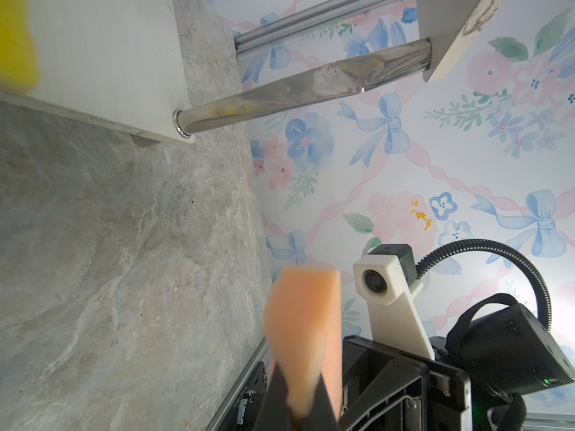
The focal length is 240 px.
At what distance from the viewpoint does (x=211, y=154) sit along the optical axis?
463mm

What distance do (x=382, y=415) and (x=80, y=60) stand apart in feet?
1.10

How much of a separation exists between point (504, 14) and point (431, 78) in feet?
1.80

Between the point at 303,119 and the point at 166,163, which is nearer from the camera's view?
the point at 166,163

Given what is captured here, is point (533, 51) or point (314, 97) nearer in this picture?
point (314, 97)

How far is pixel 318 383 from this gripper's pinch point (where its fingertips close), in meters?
0.03

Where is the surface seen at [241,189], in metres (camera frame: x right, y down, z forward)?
(-0.104, -0.056, 0.561)

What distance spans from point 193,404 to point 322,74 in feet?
1.39

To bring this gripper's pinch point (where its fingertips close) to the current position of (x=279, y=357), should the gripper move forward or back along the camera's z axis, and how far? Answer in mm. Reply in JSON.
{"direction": "back", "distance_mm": 18}

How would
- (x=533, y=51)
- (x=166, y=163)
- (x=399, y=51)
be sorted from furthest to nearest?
(x=533, y=51)
(x=166, y=163)
(x=399, y=51)

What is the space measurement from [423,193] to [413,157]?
8.8 centimetres

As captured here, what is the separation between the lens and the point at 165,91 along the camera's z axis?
275mm

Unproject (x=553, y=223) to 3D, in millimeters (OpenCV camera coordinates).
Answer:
(598, 18, 520)

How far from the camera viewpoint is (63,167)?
23.0cm

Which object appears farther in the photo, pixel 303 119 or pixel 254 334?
pixel 303 119

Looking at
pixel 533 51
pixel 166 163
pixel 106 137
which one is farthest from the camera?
pixel 533 51

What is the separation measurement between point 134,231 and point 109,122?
124 millimetres

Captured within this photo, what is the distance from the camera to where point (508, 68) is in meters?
0.53

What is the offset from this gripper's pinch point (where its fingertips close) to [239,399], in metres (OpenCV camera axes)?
(-0.087, 0.252, 0.330)

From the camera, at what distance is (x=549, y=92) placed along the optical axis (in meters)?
0.51

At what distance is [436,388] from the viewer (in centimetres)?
16.9

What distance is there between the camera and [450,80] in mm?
567

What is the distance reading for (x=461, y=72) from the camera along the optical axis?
55.9cm

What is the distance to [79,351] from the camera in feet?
0.72

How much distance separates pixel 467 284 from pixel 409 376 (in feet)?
1.81

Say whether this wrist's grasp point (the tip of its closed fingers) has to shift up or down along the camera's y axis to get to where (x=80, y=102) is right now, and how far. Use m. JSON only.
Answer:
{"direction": "up", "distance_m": 0.132}

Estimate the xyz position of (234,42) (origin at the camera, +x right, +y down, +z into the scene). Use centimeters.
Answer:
(-14.2, -44.1, 67.7)
